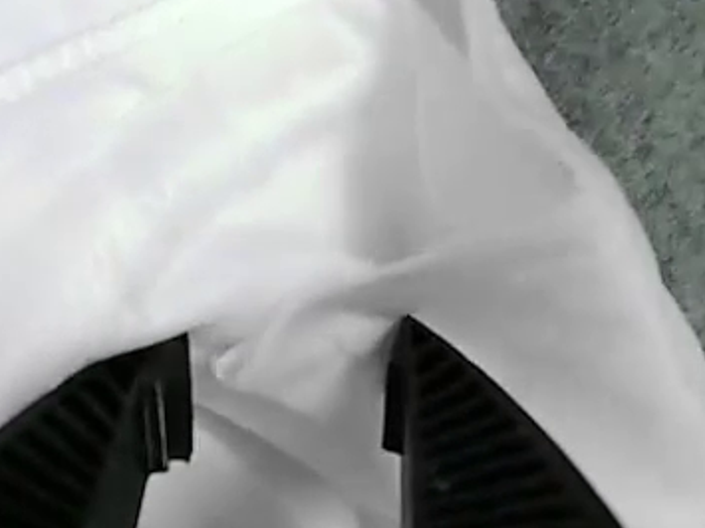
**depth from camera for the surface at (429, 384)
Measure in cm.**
roughly 11.8 centimeters

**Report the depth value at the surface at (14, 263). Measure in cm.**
roughly 11.8 centimeters

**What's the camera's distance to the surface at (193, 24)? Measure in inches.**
roughly 4.7 inches

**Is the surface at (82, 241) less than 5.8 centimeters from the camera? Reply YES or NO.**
NO

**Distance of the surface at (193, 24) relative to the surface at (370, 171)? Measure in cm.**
roughly 3.2 centimeters

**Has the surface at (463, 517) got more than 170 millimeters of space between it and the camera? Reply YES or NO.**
NO

